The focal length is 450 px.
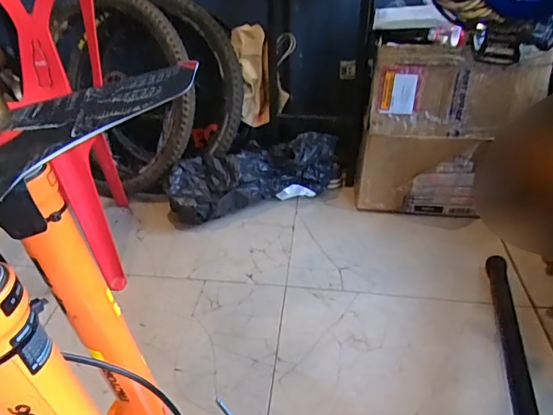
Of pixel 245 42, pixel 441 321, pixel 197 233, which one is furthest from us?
pixel 245 42

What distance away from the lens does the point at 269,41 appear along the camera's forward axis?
1.639 m

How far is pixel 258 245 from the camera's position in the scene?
4.505 feet

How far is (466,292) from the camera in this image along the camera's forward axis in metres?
1.199

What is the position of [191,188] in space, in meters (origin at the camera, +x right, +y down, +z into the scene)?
(-0.280, -0.062, 1.440)

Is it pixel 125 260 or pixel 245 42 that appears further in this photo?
pixel 245 42

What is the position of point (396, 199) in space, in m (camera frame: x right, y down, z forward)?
(0.363, -0.022, 1.424)

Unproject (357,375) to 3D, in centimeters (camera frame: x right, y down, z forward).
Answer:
(17.1, 36.1, 97.4)

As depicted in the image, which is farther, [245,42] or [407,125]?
[245,42]

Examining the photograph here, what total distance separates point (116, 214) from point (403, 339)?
3.298 feet

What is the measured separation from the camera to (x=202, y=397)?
0.911 m

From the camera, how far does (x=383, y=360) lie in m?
1.009

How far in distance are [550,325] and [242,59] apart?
3.890ft

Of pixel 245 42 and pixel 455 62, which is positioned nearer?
pixel 455 62

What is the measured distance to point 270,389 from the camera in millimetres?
941

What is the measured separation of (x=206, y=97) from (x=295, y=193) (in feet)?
1.631

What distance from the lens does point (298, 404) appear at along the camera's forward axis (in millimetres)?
920

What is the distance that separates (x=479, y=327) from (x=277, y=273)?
0.508m

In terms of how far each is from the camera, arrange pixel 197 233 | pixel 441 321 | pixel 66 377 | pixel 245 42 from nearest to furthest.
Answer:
pixel 66 377 < pixel 441 321 < pixel 197 233 < pixel 245 42

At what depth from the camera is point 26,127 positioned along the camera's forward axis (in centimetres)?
22.9

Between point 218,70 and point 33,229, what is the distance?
1.233 m

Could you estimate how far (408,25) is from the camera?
1.346 meters

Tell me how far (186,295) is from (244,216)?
1.198 ft
